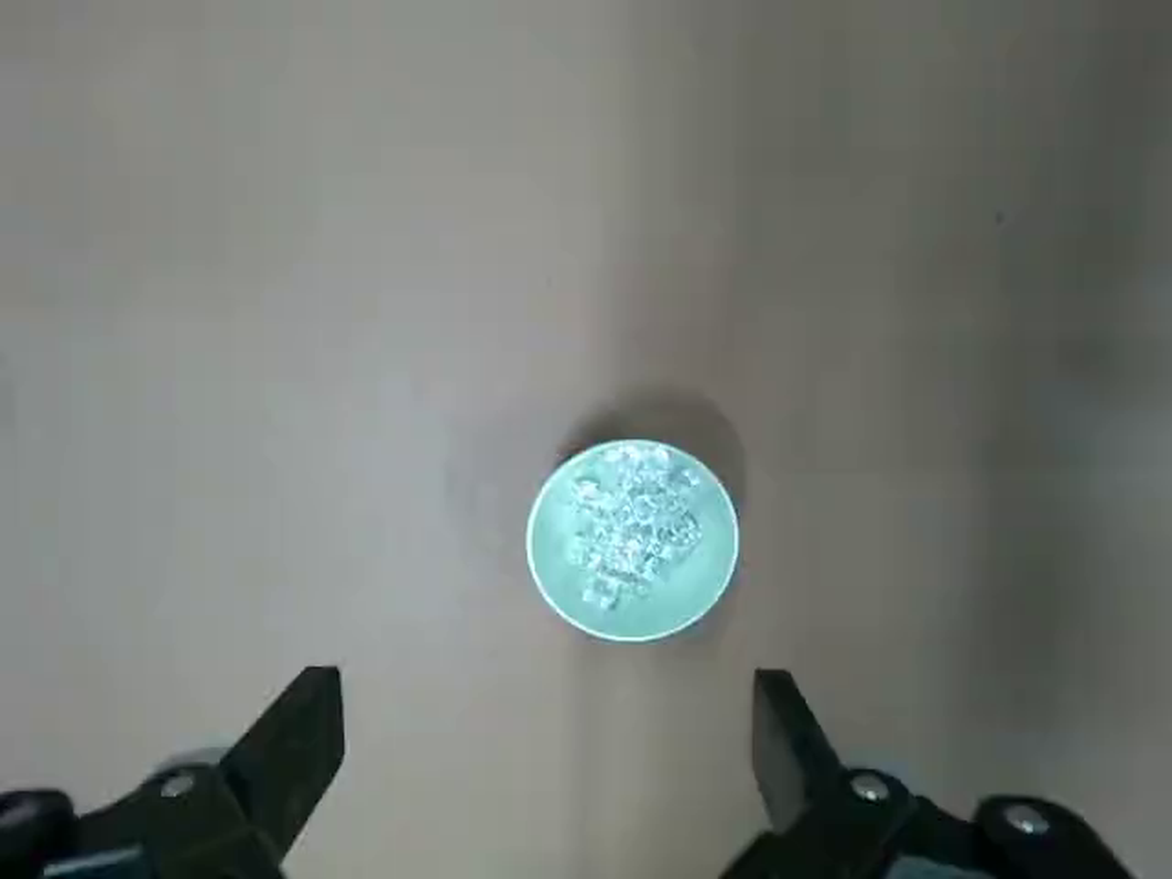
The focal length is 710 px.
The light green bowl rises 4.1 cm from the table.
